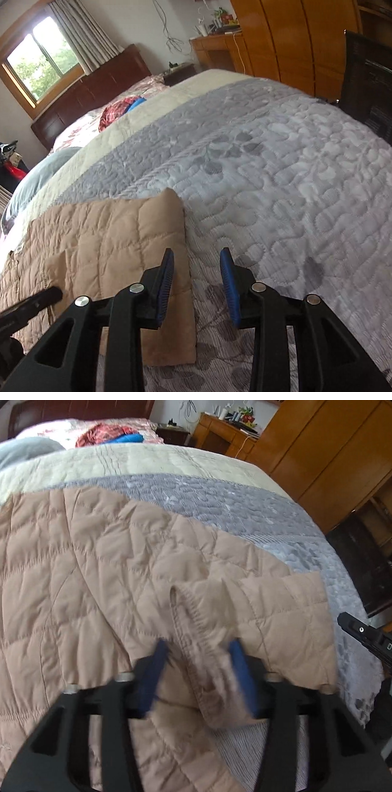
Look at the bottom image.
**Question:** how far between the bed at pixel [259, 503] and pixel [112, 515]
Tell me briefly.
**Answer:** It's about 287 millimeters.

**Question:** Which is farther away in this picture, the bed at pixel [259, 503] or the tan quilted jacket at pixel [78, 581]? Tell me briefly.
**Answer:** The more distant is the bed.

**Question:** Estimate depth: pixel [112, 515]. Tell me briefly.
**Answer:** Around 167 millimeters.

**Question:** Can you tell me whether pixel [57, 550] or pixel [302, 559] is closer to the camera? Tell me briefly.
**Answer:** Pixel [57, 550] is nearer the lens.

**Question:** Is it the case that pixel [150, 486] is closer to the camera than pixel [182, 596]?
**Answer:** no

